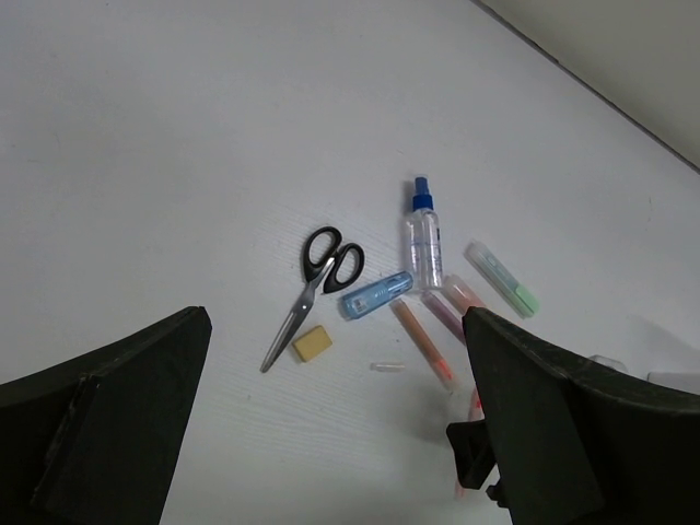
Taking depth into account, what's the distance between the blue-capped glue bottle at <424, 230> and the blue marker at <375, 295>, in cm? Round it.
9

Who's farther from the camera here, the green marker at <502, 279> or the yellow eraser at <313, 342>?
green marker

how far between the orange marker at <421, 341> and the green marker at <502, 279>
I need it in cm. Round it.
13

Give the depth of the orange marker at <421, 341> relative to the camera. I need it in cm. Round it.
46

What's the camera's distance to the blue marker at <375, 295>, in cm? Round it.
44

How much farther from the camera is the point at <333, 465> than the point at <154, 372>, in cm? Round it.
30

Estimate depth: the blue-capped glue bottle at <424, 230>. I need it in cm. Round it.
46

